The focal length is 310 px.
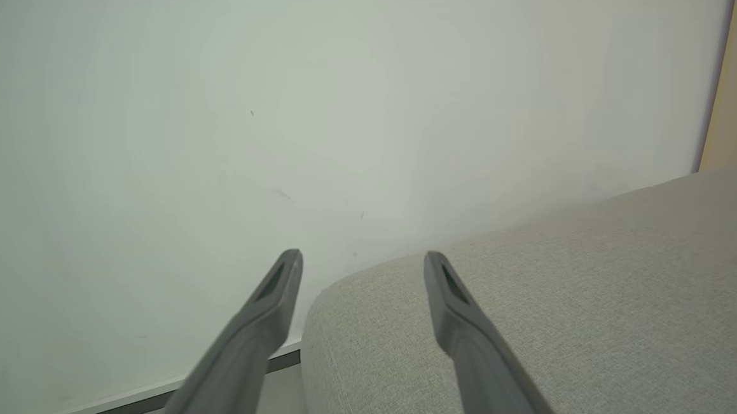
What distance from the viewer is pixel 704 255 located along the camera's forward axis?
0.35m

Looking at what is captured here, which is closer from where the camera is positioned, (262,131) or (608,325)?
(608,325)

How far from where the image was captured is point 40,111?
0.48 metres

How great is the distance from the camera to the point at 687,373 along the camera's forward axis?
21.9cm

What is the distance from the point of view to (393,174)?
0.71 metres

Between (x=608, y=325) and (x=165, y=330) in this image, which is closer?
(x=608, y=325)

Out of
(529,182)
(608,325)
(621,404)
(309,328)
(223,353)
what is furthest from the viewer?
(529,182)

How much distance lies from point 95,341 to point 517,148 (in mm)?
1050

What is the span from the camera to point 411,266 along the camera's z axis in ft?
1.51

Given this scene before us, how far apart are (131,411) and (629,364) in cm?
91.6

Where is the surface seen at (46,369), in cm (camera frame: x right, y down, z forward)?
(-66.1, 32.9, 56.4)

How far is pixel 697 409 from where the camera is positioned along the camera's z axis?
0.19 meters

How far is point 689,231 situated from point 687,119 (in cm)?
90.7

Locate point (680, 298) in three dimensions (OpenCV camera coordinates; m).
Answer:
(0.313, 0.090, 0.291)

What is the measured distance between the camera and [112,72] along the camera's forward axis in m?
0.51

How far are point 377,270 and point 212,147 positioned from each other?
381 millimetres

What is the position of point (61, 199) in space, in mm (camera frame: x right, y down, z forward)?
(-534, -14, 520)

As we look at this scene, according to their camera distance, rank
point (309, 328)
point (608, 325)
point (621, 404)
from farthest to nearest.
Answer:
point (309, 328)
point (608, 325)
point (621, 404)

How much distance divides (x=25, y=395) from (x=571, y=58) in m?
1.45

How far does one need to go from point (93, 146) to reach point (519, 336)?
2.276ft

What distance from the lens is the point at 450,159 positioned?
75.0 cm

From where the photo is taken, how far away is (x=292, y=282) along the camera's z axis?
0.09 m

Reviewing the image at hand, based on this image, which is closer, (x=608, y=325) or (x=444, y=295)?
(x=444, y=295)
